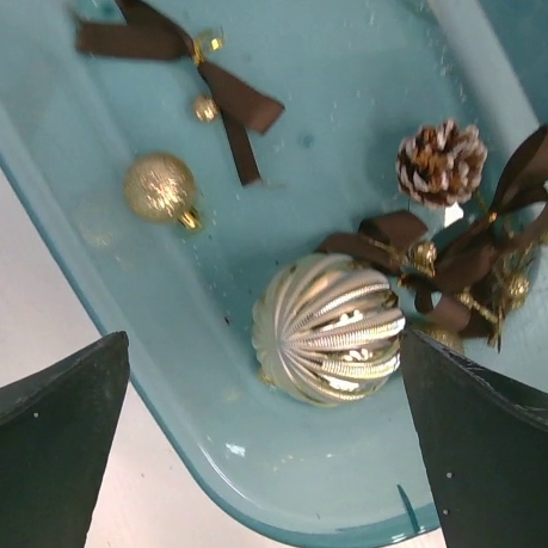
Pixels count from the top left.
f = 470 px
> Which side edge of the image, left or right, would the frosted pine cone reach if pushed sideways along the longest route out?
left
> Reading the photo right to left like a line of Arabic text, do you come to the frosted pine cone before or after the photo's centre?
before
